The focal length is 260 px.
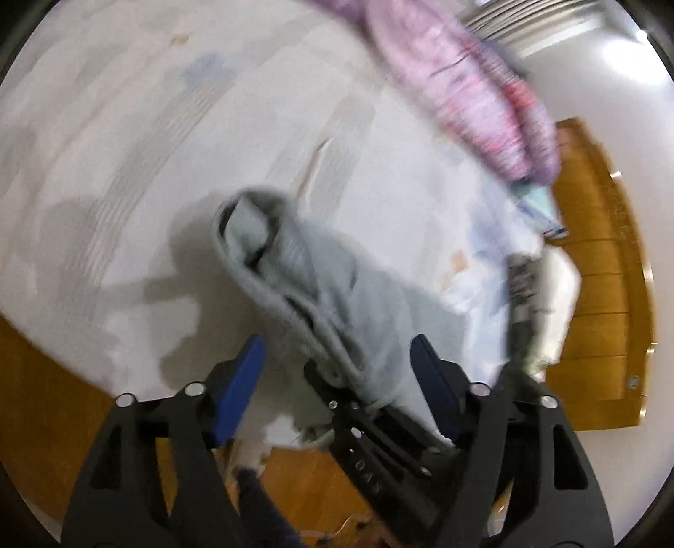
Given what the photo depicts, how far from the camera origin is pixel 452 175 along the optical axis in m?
0.557

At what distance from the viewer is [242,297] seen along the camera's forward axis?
249mm

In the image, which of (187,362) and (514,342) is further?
(514,342)

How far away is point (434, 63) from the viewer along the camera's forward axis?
502 mm

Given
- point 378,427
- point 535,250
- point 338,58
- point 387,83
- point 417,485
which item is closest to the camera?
point 417,485

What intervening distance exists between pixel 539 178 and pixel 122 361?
1.198 meters

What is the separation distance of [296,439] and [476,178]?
2.526 ft

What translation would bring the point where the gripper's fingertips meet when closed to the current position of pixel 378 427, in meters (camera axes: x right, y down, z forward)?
(0.031, 0.078, 0.033)

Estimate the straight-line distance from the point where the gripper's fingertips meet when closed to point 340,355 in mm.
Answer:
60

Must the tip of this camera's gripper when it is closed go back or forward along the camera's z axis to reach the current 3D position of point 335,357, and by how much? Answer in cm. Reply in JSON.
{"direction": "forward", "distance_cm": 5.6}

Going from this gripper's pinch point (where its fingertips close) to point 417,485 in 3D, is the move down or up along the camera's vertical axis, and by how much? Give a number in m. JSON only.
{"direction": "down", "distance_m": 0.088}

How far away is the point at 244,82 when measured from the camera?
282 millimetres

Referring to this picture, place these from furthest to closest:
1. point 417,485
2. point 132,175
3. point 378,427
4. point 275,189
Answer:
point 275,189, point 132,175, point 378,427, point 417,485

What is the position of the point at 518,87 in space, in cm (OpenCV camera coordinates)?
(61.4, -62.7, 53.2)

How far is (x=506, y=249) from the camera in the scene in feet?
2.258

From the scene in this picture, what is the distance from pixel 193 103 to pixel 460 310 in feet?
1.847

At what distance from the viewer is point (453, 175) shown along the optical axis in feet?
1.836

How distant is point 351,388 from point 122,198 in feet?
0.933

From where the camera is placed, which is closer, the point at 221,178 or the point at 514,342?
the point at 221,178

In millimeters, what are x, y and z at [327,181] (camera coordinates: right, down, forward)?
(-11, -123, 332)

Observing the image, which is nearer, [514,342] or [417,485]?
[417,485]

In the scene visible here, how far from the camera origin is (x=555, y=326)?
1.759 feet

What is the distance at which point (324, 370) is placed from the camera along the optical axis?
198mm

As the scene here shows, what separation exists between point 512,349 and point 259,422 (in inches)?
26.62

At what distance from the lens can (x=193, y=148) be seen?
23.7cm

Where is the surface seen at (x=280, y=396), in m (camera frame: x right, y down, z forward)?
(-0.060, 0.132, 0.251)

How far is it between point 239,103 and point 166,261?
23.0cm
